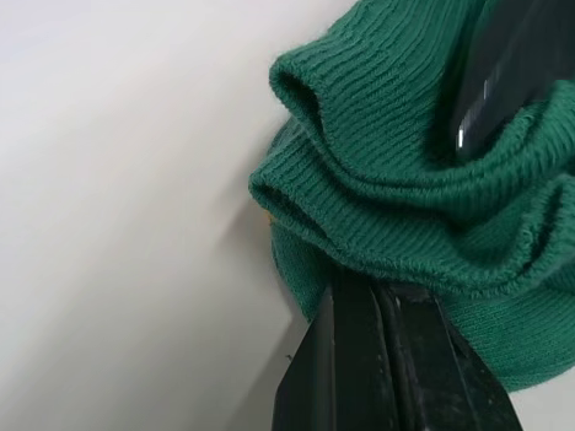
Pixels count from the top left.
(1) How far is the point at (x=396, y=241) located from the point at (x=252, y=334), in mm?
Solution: 45mm
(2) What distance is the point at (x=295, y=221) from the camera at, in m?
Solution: 0.084m
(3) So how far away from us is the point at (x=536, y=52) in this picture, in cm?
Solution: 7.4cm
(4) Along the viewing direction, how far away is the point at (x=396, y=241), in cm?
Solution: 7.5cm
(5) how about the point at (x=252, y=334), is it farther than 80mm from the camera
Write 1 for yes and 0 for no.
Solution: 1
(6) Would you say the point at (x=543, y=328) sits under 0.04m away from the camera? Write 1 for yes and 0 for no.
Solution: 0
